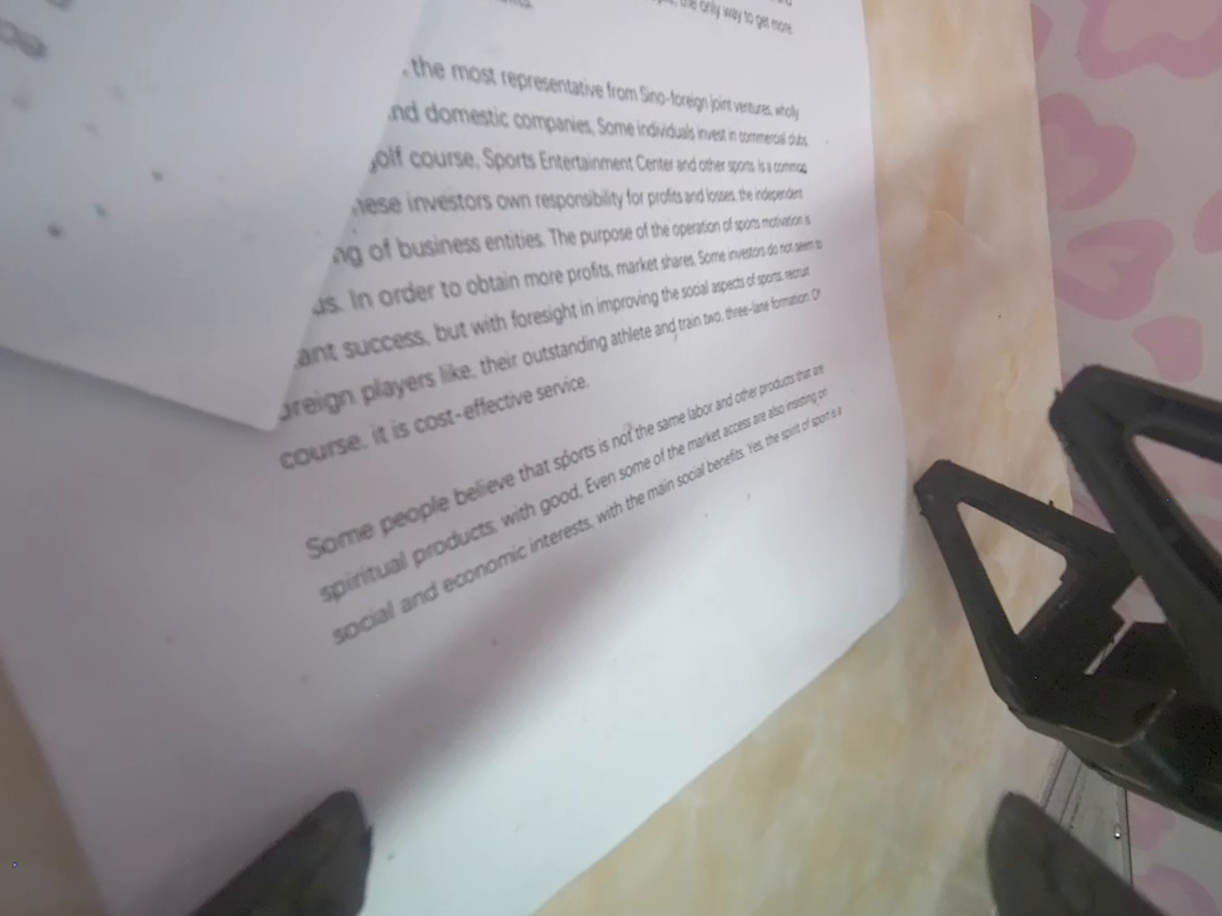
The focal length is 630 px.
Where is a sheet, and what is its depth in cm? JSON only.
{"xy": [481, 596], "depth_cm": 10.4}
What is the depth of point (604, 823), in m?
0.12
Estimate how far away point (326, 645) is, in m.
0.09
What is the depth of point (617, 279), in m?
0.12
